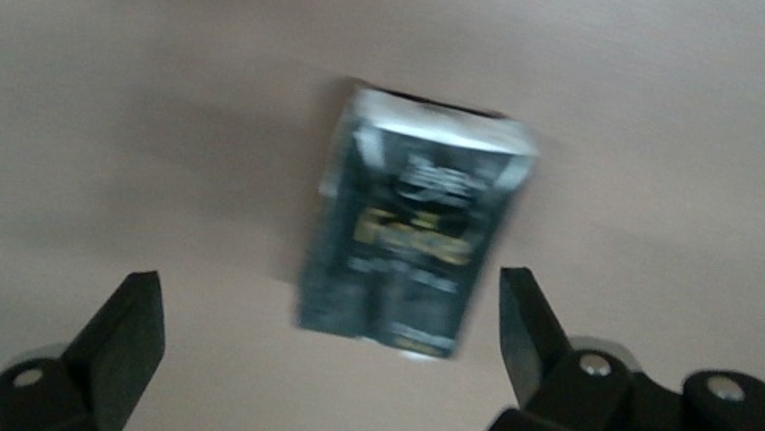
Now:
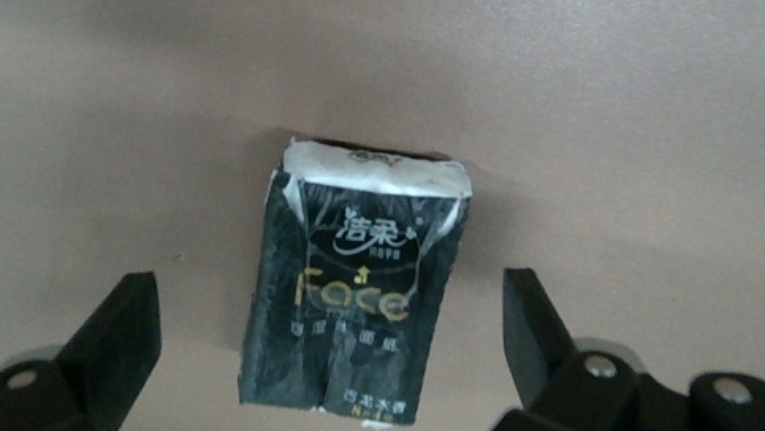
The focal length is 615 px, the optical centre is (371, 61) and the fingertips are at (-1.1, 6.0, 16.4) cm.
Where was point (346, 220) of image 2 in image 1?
[411, 166]
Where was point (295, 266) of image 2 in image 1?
[358, 206]
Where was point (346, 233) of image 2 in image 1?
[410, 178]
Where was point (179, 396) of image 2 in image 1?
[232, 318]
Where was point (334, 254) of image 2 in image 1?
[398, 197]
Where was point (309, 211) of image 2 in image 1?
[377, 155]
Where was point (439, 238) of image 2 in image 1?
[507, 191]
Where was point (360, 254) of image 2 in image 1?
[424, 199]
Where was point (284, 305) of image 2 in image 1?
[344, 240]
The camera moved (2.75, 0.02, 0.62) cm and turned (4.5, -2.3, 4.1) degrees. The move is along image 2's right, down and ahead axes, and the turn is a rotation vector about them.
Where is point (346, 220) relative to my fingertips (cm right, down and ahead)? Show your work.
Match in image 1: (411, 166)
Lens distortion: small
Without the rotation = (411, 166) rotated by (-4.5, 2.3, -4.1) degrees = (446, 213)
Disparity in x = 446 - 346 = 100 px
Pixels from centre = 446 - 371 = 75 px
Depth = (focal length × move right - pixels from centre × move ahead) / disparity = (615 × 2.75 - 75 × 0.62) / 100 = (1691.25 - 46.5) / 100 = 1644.75 / 100 = 16.4 cm
Right of the camera = (x - centre x) × depth / focal length = (346 - 371) × 16.4 / 615 = -0.7 cm
Down from the camera = (y - centre y) × depth / focal length = (220 - 61) × 16.4 / 615 = 4.2 cm
Offset = (right, down, depth) - fingertips = (-0.7, 4.2, 16.4) - (-1.1, 6.0, 16.4) = (0.4, -1.8, 0.0) cm
Would closing now pinch that exact spot? maybe
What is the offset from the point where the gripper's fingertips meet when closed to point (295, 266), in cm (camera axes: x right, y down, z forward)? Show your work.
Match in image 1: (358, 206)
Lens distortion: small
Without the rotation = (358, 206) rotated by (-4.5, 2.3, -4.1) degrees = (395, 258)
Disparity in x = 395 - 295 = 100 px
Pixels from centre = 395 - 371 = 24 px
Depth = (focal length × move right - pixels from centre × move ahead) / disparity = (615 × 2.75 - 24 × 0.62) / 100 = (1691.25 - 14.88) / 100 = 1676.37 / 100 = 16.8 cm
Right of the camera = (x - centre x) × depth / focal length = (295 - 371) × 16.8 / 615 = -2.1 cm
Down from the camera = (y - centre y) × depth / focal length = (266 - 61) × 16.8 / 615 = 5.6 cm
Offset = (right, down, depth) - fingertips = (-2.1, 5.6, 16.8) - (-1.1, 6.0, 16.4) = (-1.0, -0.4, 0.4) cm
Would closing now pinch that exact spot? yes
